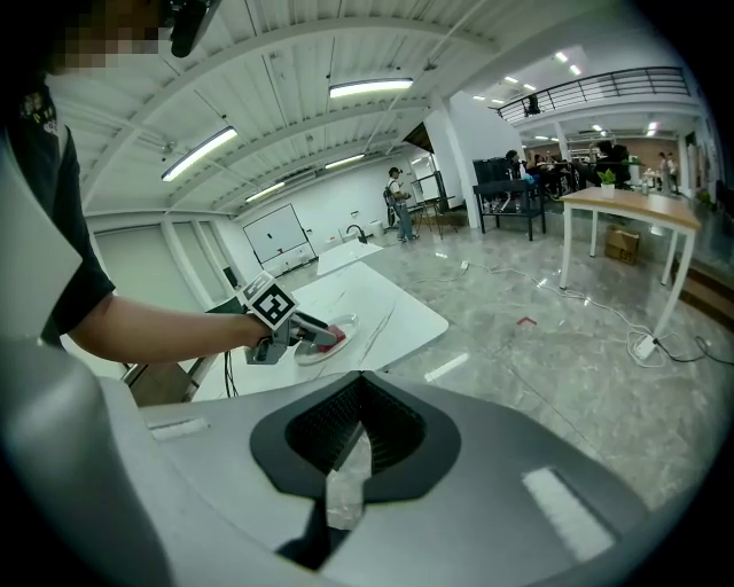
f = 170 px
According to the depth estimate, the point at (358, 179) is 4.87 m from the camera.
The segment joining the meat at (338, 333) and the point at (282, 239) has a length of 3.81 m.
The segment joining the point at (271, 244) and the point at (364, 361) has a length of 4.00 m.
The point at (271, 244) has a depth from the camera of 3.53 m.
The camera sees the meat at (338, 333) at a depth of 0.38 m.
